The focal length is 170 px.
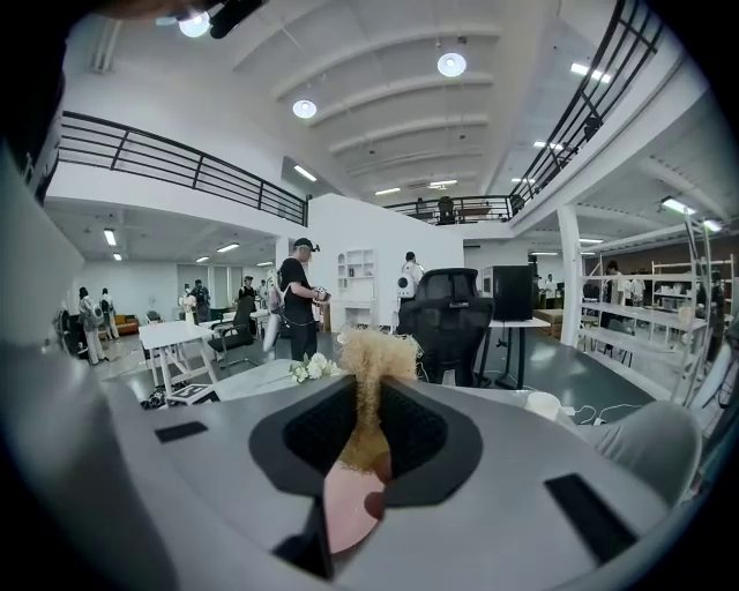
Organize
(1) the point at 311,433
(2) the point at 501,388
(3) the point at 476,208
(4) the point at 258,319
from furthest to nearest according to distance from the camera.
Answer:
(3) the point at 476,208 → (4) the point at 258,319 → (2) the point at 501,388 → (1) the point at 311,433

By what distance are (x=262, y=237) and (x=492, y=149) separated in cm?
665.7

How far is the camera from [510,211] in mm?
3943

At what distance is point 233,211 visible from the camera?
2.64 metres

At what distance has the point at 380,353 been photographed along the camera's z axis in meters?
0.10

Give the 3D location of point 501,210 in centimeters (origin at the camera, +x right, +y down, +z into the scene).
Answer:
(386.6, -233.2, 407.8)

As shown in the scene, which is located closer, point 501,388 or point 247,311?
point 501,388

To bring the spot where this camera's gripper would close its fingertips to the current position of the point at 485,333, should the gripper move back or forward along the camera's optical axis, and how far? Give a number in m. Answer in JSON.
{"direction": "forward", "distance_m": 0.719}

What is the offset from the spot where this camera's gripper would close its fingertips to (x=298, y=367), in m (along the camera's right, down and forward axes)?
(-0.267, 0.248, 0.513)

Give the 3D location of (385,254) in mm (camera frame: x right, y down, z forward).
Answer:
(355, -792, 3744)

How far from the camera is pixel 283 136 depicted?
11.028ft

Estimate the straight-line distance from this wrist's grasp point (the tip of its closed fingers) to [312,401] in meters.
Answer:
0.04

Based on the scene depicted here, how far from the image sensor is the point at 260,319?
3349mm

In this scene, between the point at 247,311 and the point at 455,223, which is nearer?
the point at 247,311

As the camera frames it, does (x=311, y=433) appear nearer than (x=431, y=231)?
Yes

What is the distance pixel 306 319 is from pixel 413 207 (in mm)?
4954

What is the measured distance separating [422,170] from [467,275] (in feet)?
21.13

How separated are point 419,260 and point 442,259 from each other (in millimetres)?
483

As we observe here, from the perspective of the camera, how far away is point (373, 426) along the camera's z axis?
97 mm

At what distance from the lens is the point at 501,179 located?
4077 mm

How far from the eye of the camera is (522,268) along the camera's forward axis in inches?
45.73

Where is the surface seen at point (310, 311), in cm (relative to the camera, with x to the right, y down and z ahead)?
(-60.0, 20.8, 171.7)

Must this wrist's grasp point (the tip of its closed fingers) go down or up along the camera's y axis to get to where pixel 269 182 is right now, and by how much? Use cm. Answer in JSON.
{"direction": "up", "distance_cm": 254.9}

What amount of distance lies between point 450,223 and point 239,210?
207.85 inches

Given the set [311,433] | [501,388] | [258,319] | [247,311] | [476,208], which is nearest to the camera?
[311,433]

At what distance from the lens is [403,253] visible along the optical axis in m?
3.64

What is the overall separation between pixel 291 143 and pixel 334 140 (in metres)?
1.40
